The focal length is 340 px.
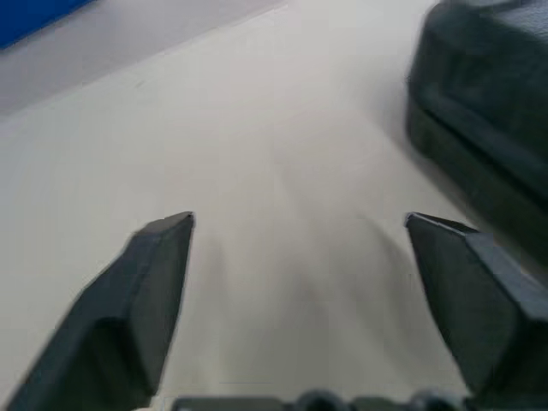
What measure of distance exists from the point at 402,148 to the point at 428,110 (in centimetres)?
2.2

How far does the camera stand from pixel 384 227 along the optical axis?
0.129 metres

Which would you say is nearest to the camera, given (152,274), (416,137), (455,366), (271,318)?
(152,274)

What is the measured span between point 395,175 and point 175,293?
0.103 m

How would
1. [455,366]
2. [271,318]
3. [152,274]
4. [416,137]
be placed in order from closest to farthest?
[152,274], [455,366], [271,318], [416,137]

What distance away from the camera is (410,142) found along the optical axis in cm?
15.3

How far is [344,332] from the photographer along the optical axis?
107 mm

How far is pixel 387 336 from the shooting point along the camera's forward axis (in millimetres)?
103

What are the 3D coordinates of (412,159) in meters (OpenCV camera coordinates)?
(0.061, -0.021, 0.148)

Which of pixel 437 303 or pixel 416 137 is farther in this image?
pixel 416 137

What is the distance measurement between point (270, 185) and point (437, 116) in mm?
73

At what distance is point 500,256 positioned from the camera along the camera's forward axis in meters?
0.068

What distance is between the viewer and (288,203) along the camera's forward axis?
0.468 ft

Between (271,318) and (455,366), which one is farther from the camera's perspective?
(271,318)

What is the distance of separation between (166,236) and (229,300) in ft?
0.160

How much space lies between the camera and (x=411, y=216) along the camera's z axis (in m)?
0.104

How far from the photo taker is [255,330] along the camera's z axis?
11.1cm

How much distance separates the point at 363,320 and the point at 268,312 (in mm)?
31

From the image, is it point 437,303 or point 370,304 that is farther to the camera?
point 370,304

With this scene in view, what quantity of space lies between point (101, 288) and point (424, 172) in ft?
0.422

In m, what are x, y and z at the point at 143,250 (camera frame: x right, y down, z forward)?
(-0.027, 0.009, 0.071)

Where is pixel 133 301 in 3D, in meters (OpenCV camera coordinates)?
(-0.025, 0.017, 0.061)

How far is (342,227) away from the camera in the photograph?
0.432ft
